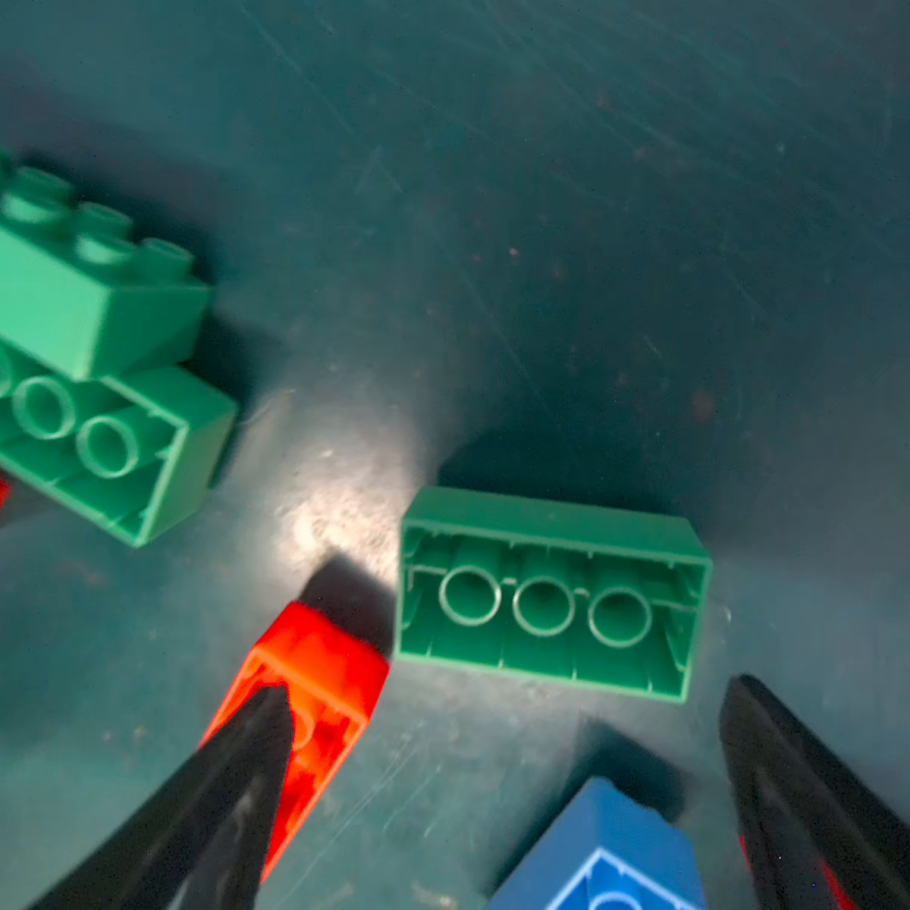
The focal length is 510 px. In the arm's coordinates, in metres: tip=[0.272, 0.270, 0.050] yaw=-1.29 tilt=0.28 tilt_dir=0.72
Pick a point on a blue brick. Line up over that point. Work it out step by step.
Blue brick: pixel (608, 861)
Spot straight below the gripper: (488, 654)
Gap right in the image: about 0.029 m
Gap up in the image: about -0.052 m
Image right, in the arm's axes = (cos(yaw), sin(yaw)) = (cos(-1.29), sin(-1.29)) = (0.277, -0.961)
Image up, in the arm's axes = (-sin(yaw), cos(yaw)) = (0.961, 0.277)
Move = gap right * image right + gap up * image up = 0.029 * (0.277, -0.961) + (-0.052) * (0.961, 0.277) = (-0.042, -0.042) m
Target = tip + move = (0.272, 0.270) + (-0.042, -0.042) = (0.230, 0.228) m
Length of the move = sqrt((-0.042)^2 + (-0.042)^2) = 0.059 m
Lined up to begin with (within 0.02 m)? 0.059 >= 0.02, so no
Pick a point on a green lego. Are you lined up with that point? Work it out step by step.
Green lego: pixel (563, 592)
Spot straight below the gripper: (488, 654)
Gap right in the image: about 0.016 m
Gap up in the image: about 0.013 m
Image right, in the arm's axes = (cos(yaw), sin(yaw)) = (cos(-1.29), sin(-1.29)) = (0.277, -0.961)
Image up, in the arm's axes = (-sin(yaw), cos(yaw)) = (0.961, 0.277)
Move = gap right * image right + gap up * image up = 0.016 * (0.277, -0.961) + 0.013 * (0.961, 0.277) = (0.017, -0.012) m
Target = tip + move = (0.272, 0.270) + (0.017, -0.012) = (0.289, 0.258) m
Length of the move = sqrt(0.017^2 + (-0.012)^2) = 0.021 m
Lined up (within 0.02 m)? 0.021 >= 0.02, so no
